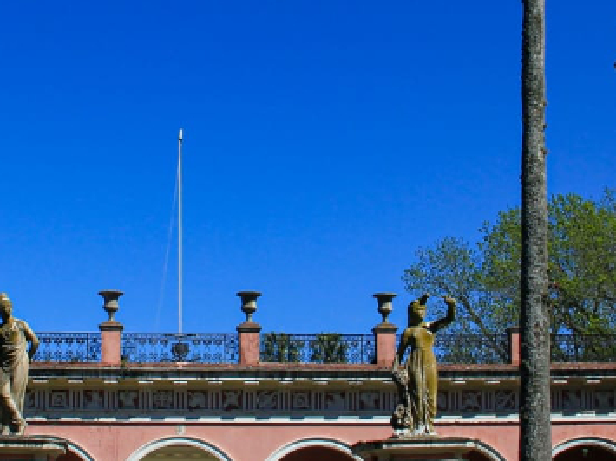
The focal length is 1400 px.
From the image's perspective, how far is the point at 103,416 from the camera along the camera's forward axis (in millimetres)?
24065

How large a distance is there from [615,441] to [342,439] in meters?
4.71

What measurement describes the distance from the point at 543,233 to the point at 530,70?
170 cm

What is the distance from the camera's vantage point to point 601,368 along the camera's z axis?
24.4 m

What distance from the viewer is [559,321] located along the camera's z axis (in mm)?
40496

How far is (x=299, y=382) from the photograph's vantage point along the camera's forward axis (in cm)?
2437

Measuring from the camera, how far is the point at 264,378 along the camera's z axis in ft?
79.5

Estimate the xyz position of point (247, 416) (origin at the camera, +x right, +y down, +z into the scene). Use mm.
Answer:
(-1067, 3284, 24422)

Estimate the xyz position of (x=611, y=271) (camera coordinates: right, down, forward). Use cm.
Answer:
(855, 119, 4037)

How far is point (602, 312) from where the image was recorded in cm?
4071

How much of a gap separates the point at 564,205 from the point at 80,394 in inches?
831

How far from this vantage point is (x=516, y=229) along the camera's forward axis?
4117 cm

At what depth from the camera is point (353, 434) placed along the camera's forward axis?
24.5 meters

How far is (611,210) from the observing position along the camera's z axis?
136 ft

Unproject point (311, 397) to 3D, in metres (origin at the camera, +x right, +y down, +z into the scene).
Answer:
(0.06, 2.96, 24.62)

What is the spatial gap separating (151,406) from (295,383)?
2559mm

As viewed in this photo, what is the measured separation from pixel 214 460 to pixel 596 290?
56.6 feet
